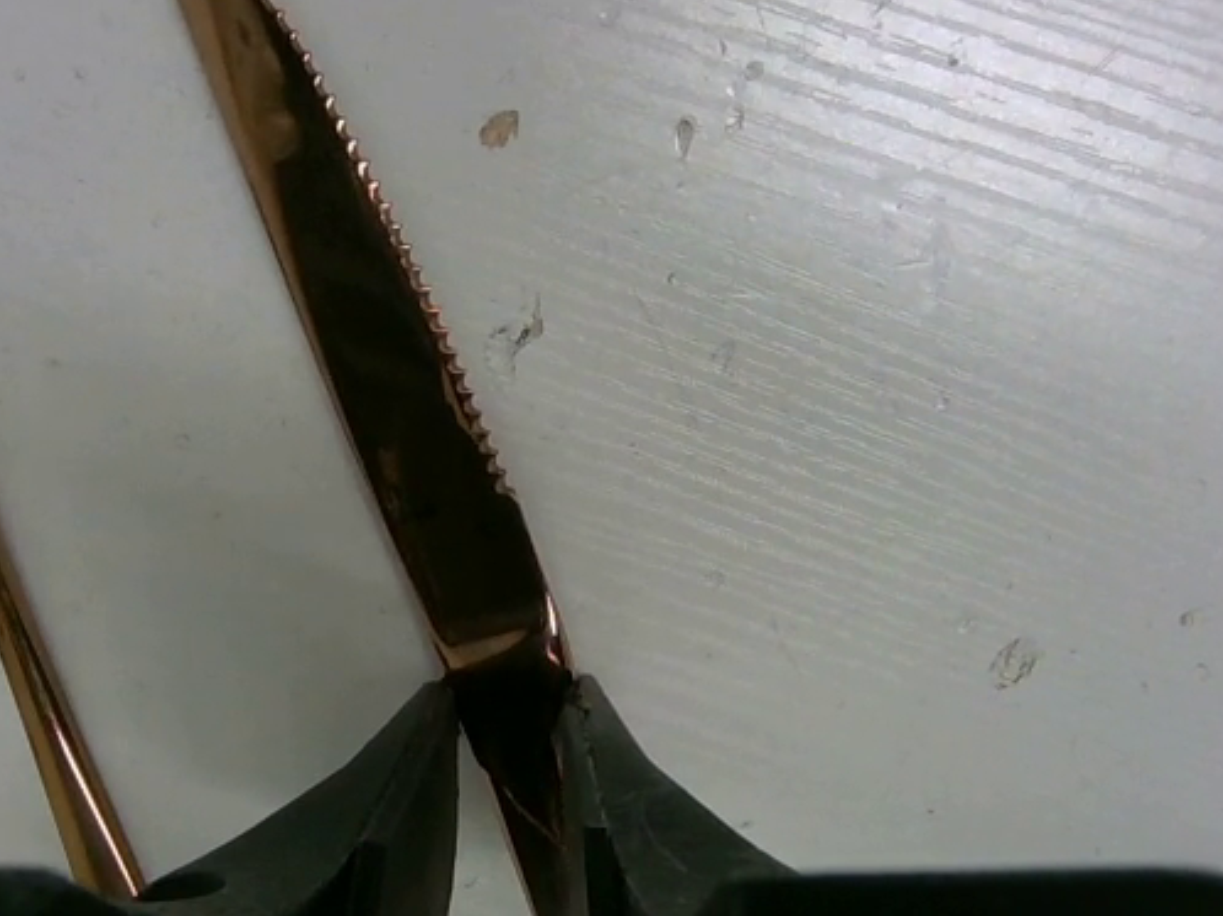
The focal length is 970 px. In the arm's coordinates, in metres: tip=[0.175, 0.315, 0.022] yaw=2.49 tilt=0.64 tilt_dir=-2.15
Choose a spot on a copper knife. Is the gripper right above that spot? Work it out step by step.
Copper knife: pixel (394, 401)
Going straight down, the gripper lands at: (511, 704)
Offset right in the image ≈ -0.015 m
Offset up in the image ≈ 0.045 m
Image right, in the arm's axes = (cos(yaw), sin(yaw)) = (cos(2.49), sin(2.49)) = (-0.795, 0.606)
Image up, in the arm's axes = (-sin(yaw), cos(yaw)) = (-0.606, -0.795)
Move = offset right * image right + offset up * image up = -0.015 * (-0.795, 0.606) + 0.045 * (-0.606, -0.795) = (-0.015, -0.045) m
Goal = tip + move = (0.175, 0.315) + (-0.015, -0.045) = (0.160, 0.270) m
Length of the move = sqrt((-0.015)^2 + (-0.045)^2) = 0.047 m
Lined up (within 0.02 m)? 0.047 >= 0.02, so no
